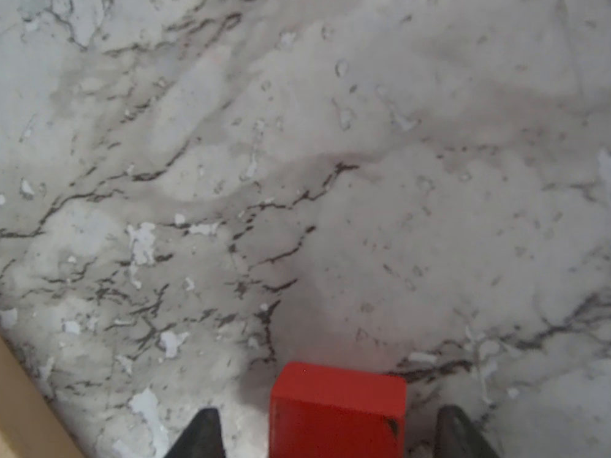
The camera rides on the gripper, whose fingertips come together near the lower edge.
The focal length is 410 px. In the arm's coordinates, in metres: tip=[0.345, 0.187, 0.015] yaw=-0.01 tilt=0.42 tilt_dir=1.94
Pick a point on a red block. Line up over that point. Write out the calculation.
Red block: at (336, 411)
Going straight down, the gripper lands at: (319, 435)
Gap right in the picture ≈ 0.005 m
Gap up in the picture ≈ 0.010 m
Picture right, in the arm's axes = (cos(yaw), sin(yaw)) = (cos(-0.01), sin(-0.01)) = (1.000, -0.010)
Picture up, in the arm's axes = (-sin(yaw), cos(yaw)) = (0.010, 1.000)
Move = gap right × picture right + gap up × picture up = 0.005 × (1.000, -0.010) + 0.010 × (0.010, 1.000) = (0.005, 0.010) m
Goal = tip + move = (0.345, 0.187) + (0.005, 0.010) = (0.350, 0.197) m
Distance to move = √(0.005² + 0.010²) = 0.011 m
Already lined up (within 0.02 m)? 0.011 < 0.02, so yes
